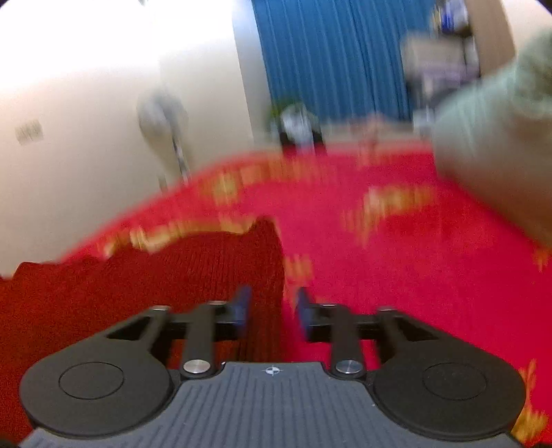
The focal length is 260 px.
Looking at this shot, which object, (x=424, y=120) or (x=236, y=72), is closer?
(x=424, y=120)

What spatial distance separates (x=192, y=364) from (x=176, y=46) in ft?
8.261

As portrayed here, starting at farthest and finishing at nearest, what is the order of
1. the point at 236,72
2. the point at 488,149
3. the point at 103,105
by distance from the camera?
1. the point at 236,72
2. the point at 103,105
3. the point at 488,149

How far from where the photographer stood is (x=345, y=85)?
2114mm

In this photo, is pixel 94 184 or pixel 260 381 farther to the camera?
pixel 94 184

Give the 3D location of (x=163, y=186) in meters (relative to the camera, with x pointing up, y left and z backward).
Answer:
(0.393, 0.971, -2.114)

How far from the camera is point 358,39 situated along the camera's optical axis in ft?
6.054

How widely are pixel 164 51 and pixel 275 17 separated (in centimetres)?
116.7

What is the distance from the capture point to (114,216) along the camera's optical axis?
64.05 inches

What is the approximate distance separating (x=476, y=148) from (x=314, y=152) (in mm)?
924

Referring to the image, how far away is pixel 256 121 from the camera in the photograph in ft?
6.732

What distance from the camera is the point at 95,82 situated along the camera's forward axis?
4.283 feet

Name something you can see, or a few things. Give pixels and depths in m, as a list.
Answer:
- pale green pillow (489, 154): 0.404 m
- standing fan (165, 128): 1.812 m

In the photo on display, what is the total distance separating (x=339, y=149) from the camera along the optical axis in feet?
4.252

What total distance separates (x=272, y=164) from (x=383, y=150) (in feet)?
1.855

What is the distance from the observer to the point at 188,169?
215.1 centimetres

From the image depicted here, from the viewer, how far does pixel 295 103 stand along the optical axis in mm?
2098

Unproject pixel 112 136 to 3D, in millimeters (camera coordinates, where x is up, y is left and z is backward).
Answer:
(698, 1195, -1558)
